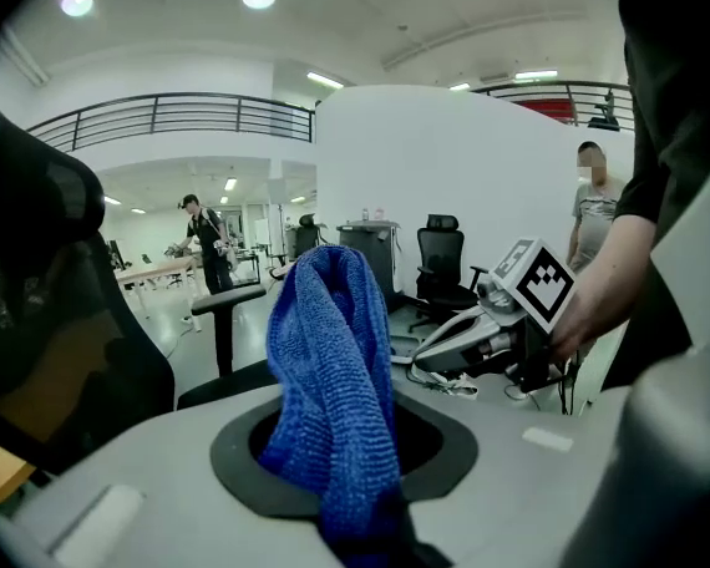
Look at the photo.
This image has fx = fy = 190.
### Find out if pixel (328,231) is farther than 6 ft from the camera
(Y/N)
Y

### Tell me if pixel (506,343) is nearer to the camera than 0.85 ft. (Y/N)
Y

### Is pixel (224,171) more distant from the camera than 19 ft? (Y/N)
N

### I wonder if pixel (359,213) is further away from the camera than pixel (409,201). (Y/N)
Y

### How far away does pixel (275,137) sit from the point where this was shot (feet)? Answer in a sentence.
Pixel (275,137) lies at roughly 9.5 ft from the camera.

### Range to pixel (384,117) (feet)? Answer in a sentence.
From where the picture was taken, pixel (384,117) is about 6.9 ft away.

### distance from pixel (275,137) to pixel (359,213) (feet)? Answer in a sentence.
The Euclidean distance from pixel (275,137) to pixel (359,213) measures 7.6 ft.

